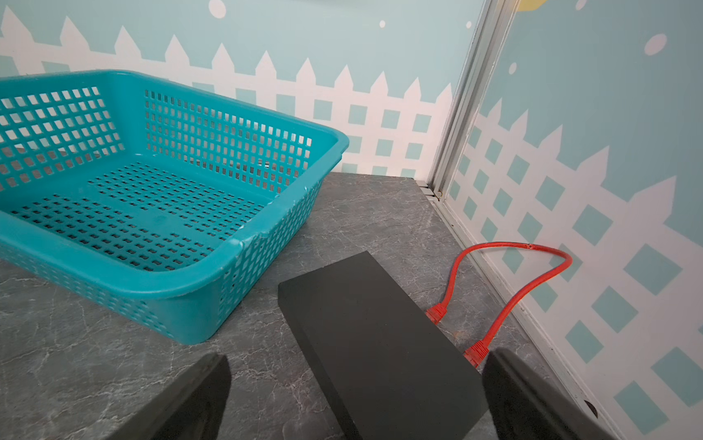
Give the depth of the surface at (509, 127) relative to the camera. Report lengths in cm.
I'd estimate 38.4 cm.
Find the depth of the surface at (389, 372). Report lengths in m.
The depth is 0.199 m.
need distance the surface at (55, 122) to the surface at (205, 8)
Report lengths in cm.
The distance is about 22.5 cm.
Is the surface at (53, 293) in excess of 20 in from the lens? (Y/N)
N
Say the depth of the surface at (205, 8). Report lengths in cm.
Its depth is about 38.0 cm.
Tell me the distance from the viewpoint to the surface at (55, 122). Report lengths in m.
That's 0.325 m.
